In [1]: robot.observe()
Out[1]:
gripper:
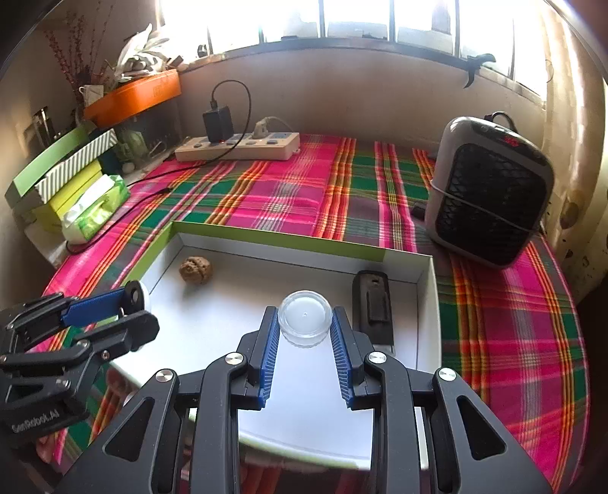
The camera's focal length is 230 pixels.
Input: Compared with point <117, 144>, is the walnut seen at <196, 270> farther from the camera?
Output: no
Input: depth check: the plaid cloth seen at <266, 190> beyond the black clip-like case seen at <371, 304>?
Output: yes
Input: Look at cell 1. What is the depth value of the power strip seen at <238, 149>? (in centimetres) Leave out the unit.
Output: 36.4
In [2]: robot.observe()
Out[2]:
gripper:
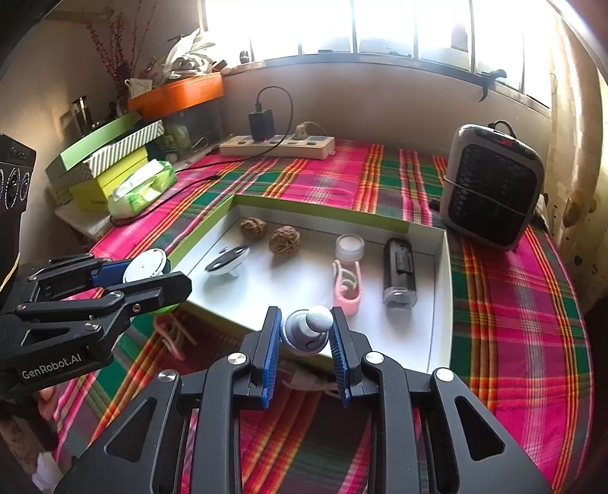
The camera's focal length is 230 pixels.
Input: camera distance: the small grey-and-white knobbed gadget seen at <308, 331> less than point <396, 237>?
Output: yes
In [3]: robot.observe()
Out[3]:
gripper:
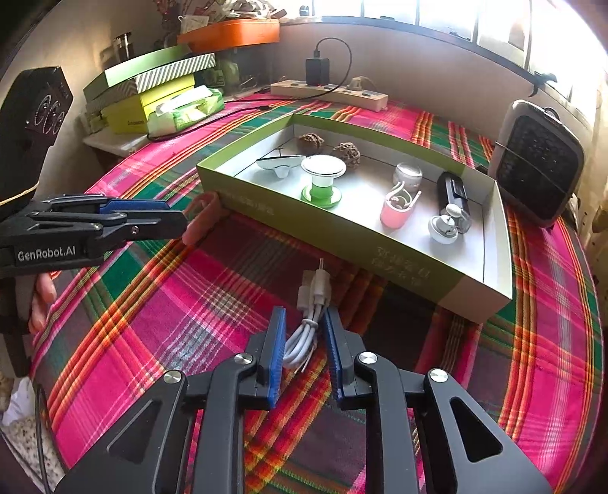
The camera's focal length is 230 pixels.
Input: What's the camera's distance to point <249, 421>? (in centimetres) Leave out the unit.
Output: 9.3
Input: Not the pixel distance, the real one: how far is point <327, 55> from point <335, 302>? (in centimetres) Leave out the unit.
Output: 62.5
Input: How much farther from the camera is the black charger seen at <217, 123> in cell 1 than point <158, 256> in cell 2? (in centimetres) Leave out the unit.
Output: 23.7
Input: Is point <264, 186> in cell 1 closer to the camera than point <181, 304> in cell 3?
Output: no
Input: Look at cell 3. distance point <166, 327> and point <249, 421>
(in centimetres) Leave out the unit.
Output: 7.6
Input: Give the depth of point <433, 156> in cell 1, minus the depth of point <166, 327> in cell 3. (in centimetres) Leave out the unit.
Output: 23.9
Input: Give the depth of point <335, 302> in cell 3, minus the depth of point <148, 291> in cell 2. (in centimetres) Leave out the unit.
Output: 2.9
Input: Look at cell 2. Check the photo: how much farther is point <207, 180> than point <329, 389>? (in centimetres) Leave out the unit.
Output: 25.1
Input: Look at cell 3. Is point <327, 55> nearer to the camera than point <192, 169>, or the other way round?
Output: point <192, 169>
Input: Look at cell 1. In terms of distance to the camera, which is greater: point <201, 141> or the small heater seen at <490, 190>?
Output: point <201, 141>
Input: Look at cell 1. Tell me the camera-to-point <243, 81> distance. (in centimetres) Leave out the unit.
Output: 41.4
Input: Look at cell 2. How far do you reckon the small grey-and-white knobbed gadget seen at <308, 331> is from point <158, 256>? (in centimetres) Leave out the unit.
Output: 9.9
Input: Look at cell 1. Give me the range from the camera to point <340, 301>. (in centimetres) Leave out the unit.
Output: 17.8
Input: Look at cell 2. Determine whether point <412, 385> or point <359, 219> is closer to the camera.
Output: point <412, 385>
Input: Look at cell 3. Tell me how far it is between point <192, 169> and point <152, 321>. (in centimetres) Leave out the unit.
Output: 18.3
